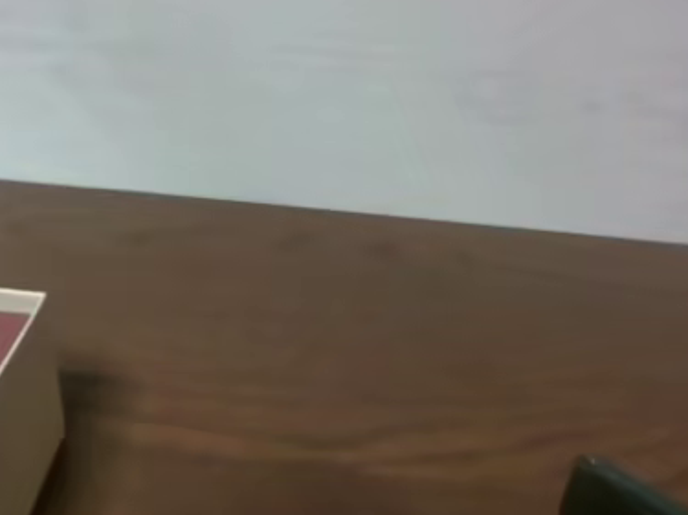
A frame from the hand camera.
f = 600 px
### Quick sanity check: the box wall @ column 13, row 422 more than 17 centimetres out from the camera?
yes

### Verify: point column 188, row 169 has smaller depth from the camera than point column 569, row 323.
no

### Along the viewing direction, how far away is point column 378, row 17?
around 53.8 centimetres

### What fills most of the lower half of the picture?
A brown wooden surface

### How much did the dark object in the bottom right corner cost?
I can't tell its price from the photo.

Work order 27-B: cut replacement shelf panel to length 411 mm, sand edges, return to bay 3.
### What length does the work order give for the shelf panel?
411 mm

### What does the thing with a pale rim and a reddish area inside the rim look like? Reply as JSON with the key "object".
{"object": "box"}

